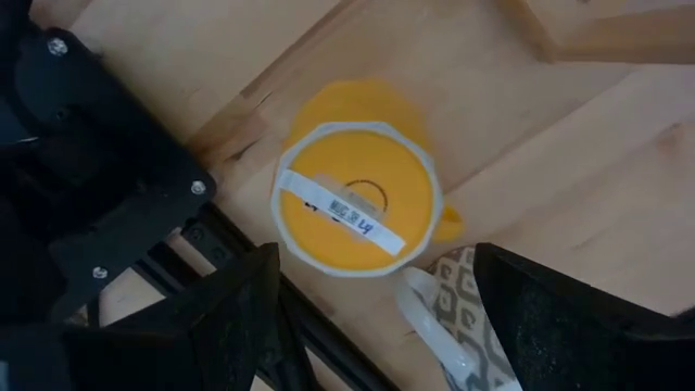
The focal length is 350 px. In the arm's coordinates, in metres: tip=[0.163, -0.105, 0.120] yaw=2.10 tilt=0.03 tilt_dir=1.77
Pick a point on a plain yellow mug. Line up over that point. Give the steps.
Plain yellow mug: at (353, 196)
Where the gripper would land: (372, 212)
Error right in the image ≈ -0.008 m
Error up in the image ≈ 0.007 m
Image right, in the arm's axes = (cos(yaw), sin(yaw)) = (cos(2.10), sin(2.10)) = (-0.505, 0.863)
Image up, in the arm's axes = (-sin(yaw), cos(yaw)) = (-0.863, -0.505)
Move = error right · image right + error up · image up = -0.008 · (-0.505, 0.863) + 0.007 · (-0.863, -0.505) = (-0.002, -0.010) m
Goal = tip + move = (0.163, -0.105) + (-0.002, -0.010) = (0.161, -0.115) m
Length of the move = √((-0.002)² + (-0.010)²) = 0.010 m
Lined up before moving (within 0.02 m)? 0.010 < 0.02, so yes
